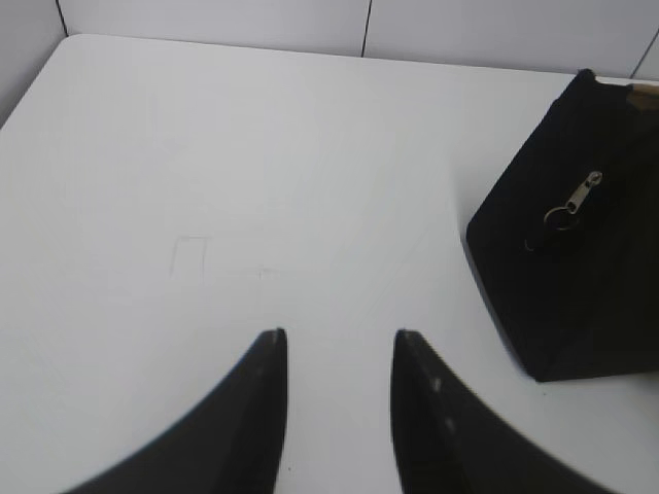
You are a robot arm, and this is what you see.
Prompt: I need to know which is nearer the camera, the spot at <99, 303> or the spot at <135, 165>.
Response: spot at <99, 303>

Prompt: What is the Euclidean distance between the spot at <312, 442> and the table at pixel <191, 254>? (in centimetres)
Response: 19.1

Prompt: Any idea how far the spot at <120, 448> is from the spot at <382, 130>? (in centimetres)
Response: 41.1

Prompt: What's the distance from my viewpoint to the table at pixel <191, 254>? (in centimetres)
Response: 44.0

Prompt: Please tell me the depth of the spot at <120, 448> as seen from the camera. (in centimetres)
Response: 32.9

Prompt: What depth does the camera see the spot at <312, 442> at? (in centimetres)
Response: 34.2

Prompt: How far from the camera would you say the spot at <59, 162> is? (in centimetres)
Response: 50.7

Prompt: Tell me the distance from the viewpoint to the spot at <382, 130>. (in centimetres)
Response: 58.4

